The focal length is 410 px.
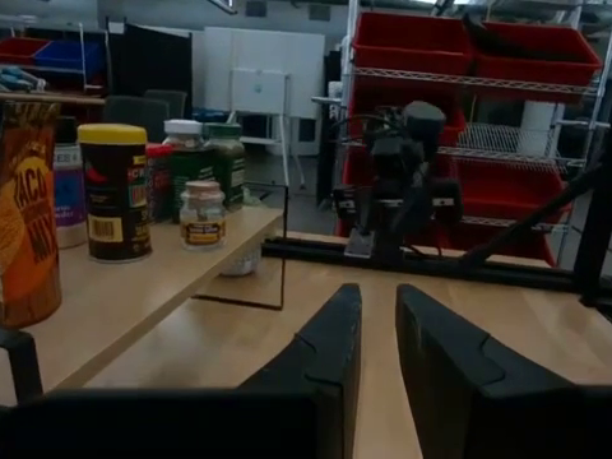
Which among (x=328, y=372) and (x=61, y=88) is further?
(x=61, y=88)

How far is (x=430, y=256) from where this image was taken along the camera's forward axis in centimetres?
79.1

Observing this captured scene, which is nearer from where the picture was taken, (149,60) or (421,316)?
(421,316)

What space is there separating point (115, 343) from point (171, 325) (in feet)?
1.044

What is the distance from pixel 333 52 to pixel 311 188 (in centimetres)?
168.4

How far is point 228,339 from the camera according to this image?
20.35 inches

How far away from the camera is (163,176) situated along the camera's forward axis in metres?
0.458

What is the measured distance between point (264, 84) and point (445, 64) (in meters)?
3.675

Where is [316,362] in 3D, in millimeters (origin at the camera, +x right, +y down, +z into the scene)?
(2, 21, 65)

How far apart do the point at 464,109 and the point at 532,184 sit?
21.68 inches

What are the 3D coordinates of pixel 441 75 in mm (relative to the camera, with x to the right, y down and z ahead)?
(641, -723, 1891)

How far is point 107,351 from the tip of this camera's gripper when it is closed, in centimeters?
18.6

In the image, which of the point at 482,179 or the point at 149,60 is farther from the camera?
the point at 149,60

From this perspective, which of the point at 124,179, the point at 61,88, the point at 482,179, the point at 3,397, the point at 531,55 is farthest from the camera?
the point at 61,88

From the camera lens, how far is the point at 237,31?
5.121 m

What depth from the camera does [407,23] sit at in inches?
78.28

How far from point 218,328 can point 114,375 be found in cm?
13.4

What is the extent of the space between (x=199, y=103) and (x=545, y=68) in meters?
4.367

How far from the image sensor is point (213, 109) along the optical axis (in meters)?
5.324

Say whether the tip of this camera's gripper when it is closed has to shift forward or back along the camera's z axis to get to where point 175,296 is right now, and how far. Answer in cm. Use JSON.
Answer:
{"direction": "forward", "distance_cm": 19.1}

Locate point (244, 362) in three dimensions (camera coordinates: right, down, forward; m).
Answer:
(-0.069, 0.151, 0.473)

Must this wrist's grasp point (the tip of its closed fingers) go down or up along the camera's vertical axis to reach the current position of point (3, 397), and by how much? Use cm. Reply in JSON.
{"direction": "down", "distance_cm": 5.4}

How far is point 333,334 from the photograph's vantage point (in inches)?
2.98

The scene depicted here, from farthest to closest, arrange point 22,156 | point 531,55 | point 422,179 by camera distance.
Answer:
point 531,55 > point 422,179 > point 22,156

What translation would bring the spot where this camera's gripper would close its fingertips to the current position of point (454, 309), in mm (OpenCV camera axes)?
(212, 105, 517)

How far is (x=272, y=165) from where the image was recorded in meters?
5.458

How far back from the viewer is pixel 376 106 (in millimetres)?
2133
